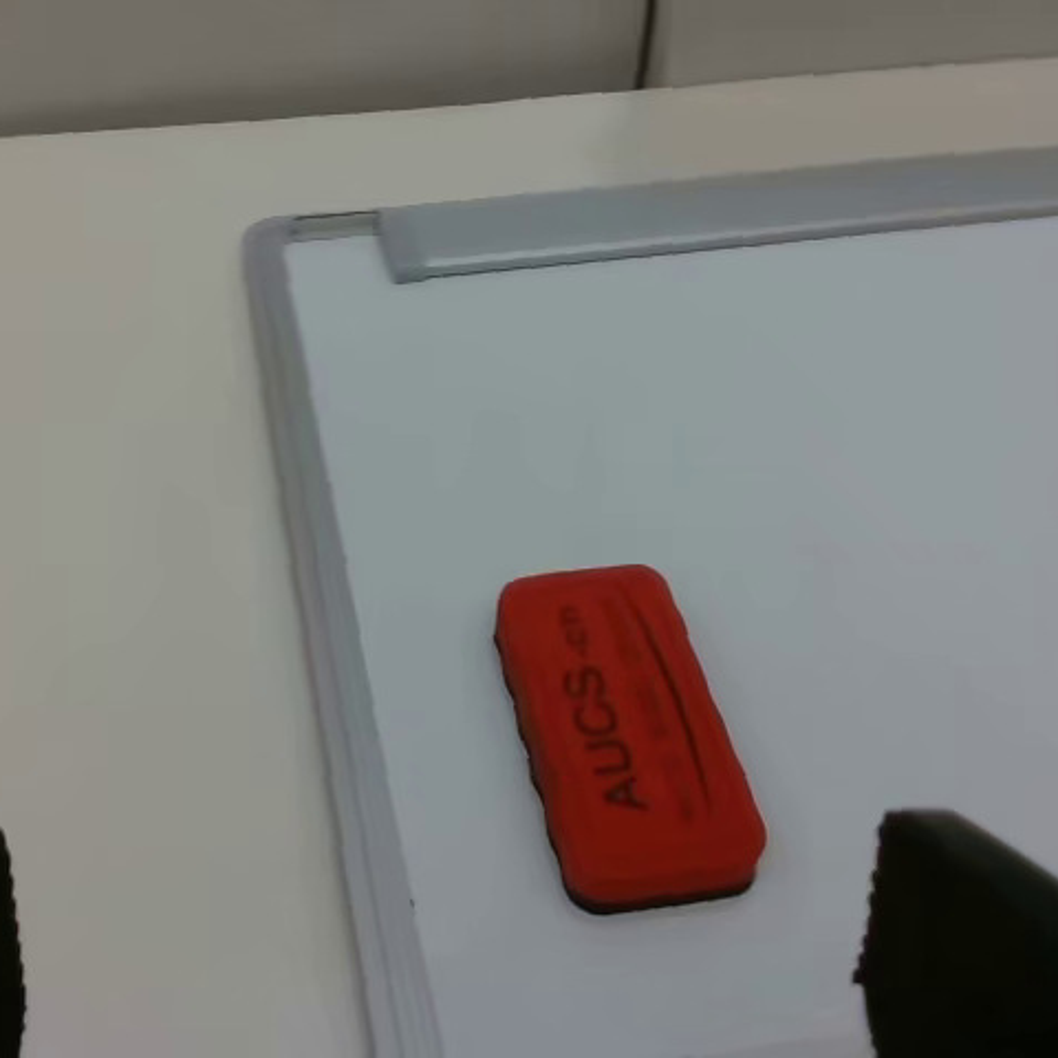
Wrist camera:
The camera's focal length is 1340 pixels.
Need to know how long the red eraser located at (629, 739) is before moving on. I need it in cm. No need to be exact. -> About 11 cm
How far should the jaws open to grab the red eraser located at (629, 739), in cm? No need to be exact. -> About 6 cm
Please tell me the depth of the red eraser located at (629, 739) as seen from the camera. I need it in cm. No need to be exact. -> About 40 cm
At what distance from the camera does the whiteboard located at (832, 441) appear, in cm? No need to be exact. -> About 50 cm
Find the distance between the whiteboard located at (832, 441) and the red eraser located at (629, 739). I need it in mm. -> About 171 mm
